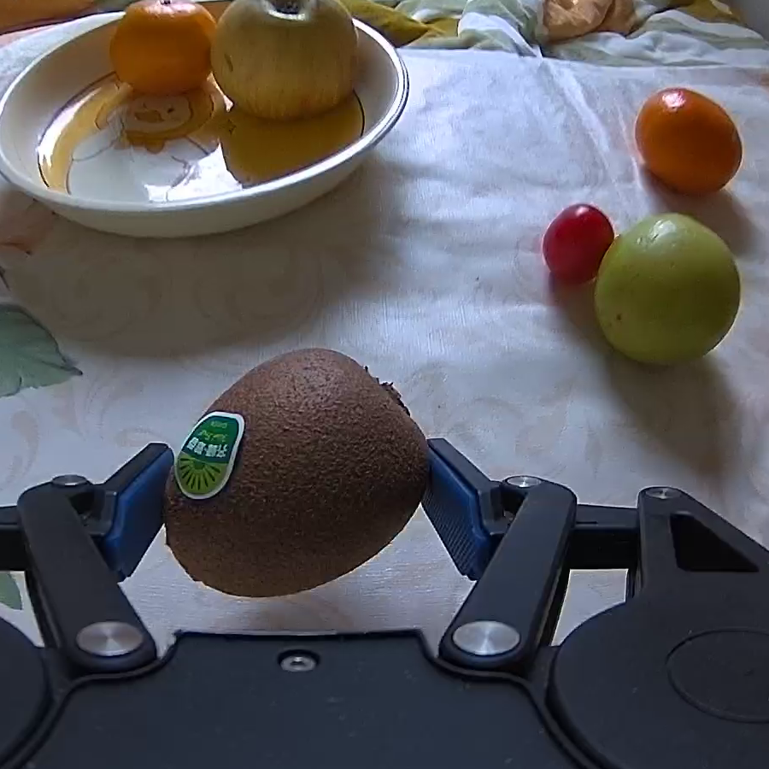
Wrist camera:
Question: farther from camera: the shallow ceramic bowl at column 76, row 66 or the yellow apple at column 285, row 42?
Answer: shallow ceramic bowl

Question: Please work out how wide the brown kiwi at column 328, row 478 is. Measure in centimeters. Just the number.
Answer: 5.8

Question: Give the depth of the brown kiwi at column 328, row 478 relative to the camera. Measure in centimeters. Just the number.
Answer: 11.7

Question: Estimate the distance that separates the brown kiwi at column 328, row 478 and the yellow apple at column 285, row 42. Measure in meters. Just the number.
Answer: 0.205

